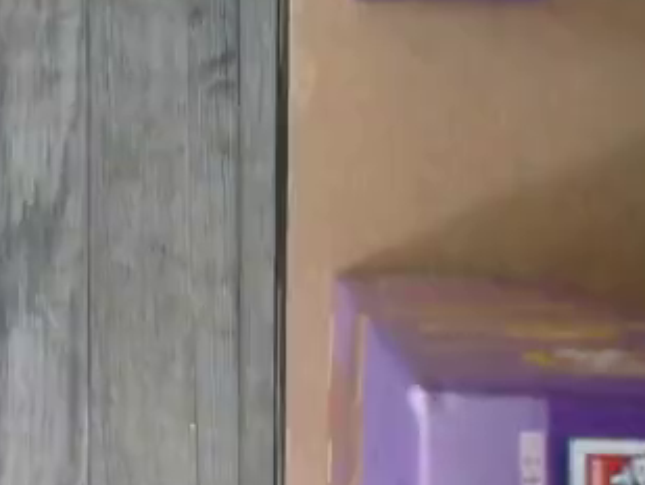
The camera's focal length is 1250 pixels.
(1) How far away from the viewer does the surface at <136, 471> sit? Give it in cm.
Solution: It's roughly 39.2 centimeters from the lens.
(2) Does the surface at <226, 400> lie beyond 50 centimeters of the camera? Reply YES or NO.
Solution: NO
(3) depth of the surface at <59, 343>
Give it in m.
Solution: 0.390 meters, roughly.
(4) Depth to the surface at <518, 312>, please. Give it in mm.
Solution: Depth: 208 millimeters.
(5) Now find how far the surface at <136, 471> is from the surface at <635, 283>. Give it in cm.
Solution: The distance is about 16.6 centimeters.
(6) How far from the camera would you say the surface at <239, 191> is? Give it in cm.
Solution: Estimated at 39.1 centimeters.
